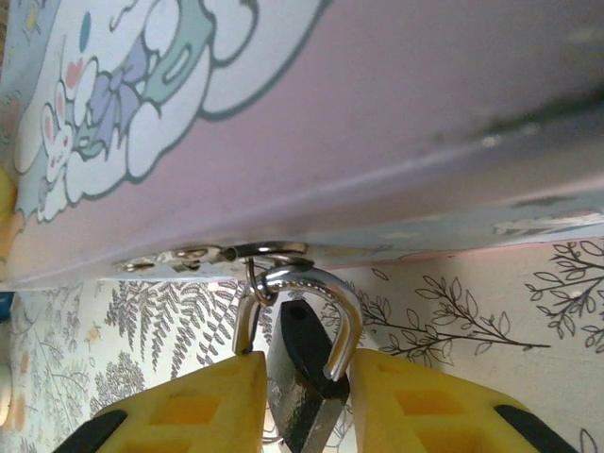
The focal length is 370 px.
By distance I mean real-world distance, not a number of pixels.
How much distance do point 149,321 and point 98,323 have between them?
0.063 metres

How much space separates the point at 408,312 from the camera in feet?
0.320

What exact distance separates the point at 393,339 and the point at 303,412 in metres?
0.030

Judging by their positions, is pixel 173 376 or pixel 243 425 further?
pixel 173 376

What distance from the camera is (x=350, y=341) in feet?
0.261

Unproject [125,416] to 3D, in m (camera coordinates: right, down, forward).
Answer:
(-0.031, 0.032, 0.062)

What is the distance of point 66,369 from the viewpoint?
0.250 meters

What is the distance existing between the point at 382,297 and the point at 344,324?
0.095 ft

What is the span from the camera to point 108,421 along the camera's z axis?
60mm

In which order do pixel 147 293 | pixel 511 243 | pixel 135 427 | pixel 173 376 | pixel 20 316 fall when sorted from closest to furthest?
pixel 135 427 → pixel 511 243 → pixel 173 376 → pixel 147 293 → pixel 20 316

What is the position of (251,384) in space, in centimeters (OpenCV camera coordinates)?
(-1.1, 3.2, 7.3)

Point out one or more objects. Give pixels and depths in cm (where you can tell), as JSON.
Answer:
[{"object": "floral table", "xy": [491, 311], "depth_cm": 8.5}, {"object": "hasp", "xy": [189, 255]}, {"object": "lock", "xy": [300, 396], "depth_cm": 8.9}, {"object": "tin", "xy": [396, 113]}]

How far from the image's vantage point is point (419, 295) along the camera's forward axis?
0.316ft

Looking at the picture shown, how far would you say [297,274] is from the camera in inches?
2.90

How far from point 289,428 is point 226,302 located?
6.2 centimetres

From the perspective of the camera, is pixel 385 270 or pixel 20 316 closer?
pixel 385 270

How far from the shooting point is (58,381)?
0.841ft

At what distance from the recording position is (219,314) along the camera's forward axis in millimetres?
149
